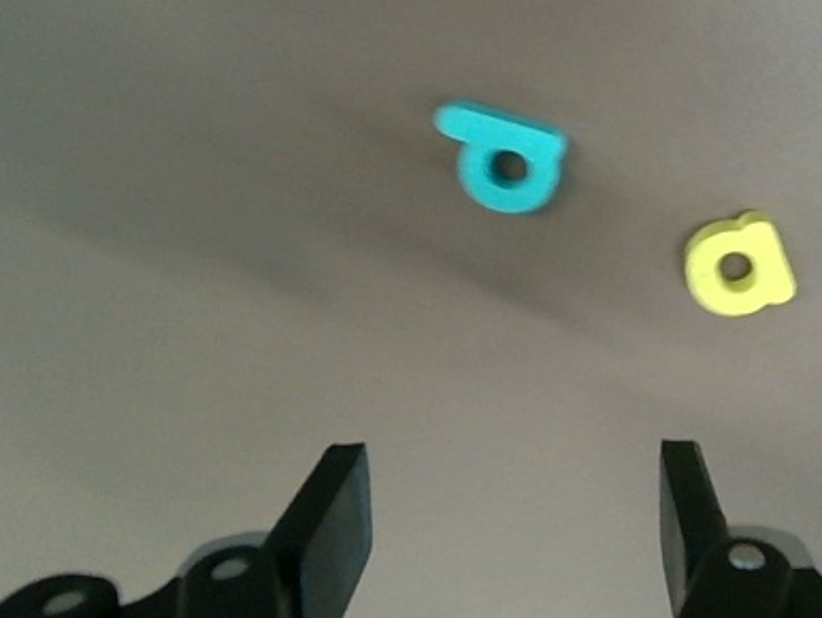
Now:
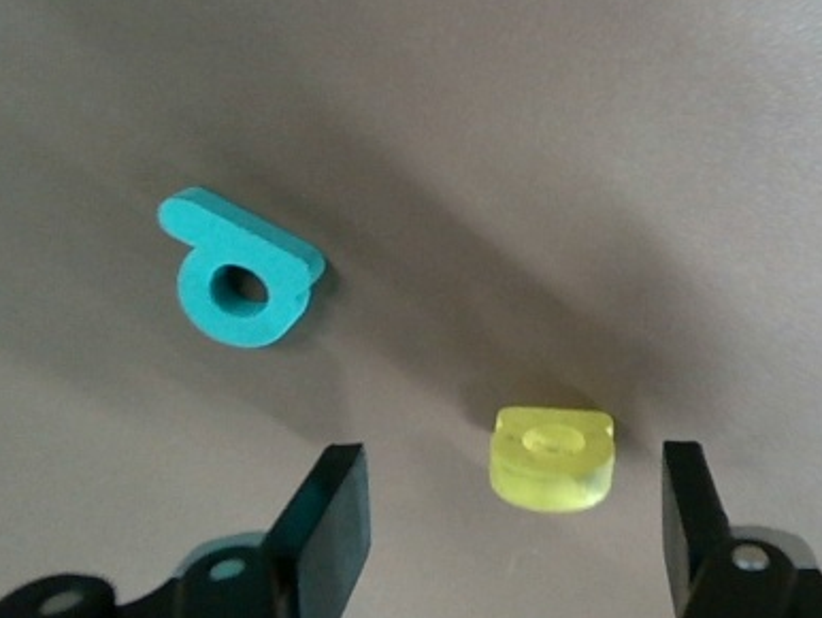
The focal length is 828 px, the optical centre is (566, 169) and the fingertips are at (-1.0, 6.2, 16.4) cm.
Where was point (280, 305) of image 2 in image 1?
[540, 174]
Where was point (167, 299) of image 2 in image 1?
[447, 188]
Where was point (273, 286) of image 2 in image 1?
[534, 160]
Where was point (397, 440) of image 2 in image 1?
[627, 276]
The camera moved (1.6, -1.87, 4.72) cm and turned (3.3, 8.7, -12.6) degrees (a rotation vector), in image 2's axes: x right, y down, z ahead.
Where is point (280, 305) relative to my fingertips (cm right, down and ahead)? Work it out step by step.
Same point in image 1: (540, 174)
Lens distortion: small
Without the rotation = (540, 174) rotated by (-3.3, -8.7, 12.6) degrees = (408, 202)
Shift in x = 408 - 280 = 128 px
Pixels from centre = 408 - 566 = -158 px
Depth = (focal length * move right - pixels from centre * move ahead) / shift = (828 * 1.6 - (-158) * 4.72) / 128 = (1324.8 - (-745.76)) / 128 = 2070.56 / 128 = 16.2 cm
Right of the camera = (x - centre x) * depth / focal length = (280 - 566) * 16.2 / 828 = -5.6 cm
Down from the camera = (y - centre y) * depth / focal length = (305 - 169) * 16.2 / 828 = 2.7 cm
Offset = (right, down, depth) - fingertips = (-5.6, 2.7, 16.2) - (-1.0, 6.2, 16.4) = (-4.6, -3.5, -0.2) cm
Is that point where the fingertips would close? no
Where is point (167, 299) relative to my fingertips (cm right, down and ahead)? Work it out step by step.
Same point in image 1: (447, 188)
Lens distortion: small
Without the rotation = (447, 188) rotated by (-3.3, -8.7, 12.6) degrees = (309, 195)
Shift in x = 309 - 167 = 142 px
Pixels from centre = 309 - 566 = -257 px
Depth = (focal length * move right - pixels from centre * move ahead) / shift = (828 * 1.6 - (-257) * 4.72) / 142 = (1324.8 - (-1213.04)) / 142 = 2537.84 / 142 = 17.9 cm
Right of the camera = (x - centre x) * depth / focal length = (167 - 566) * 17.9 / 828 = -8.6 cm
Down from the camera = (y - centre y) * depth / focal length = (299 - 169) * 17.9 / 828 = 2.8 cm
Offset = (right, down, depth) - fingertips = (-8.6, 2.8, 17.9) - (-1.0, 6.2, 16.4) = (-7.6, -3.4, 1.5) cm
Is that point where the fingertips would close? no
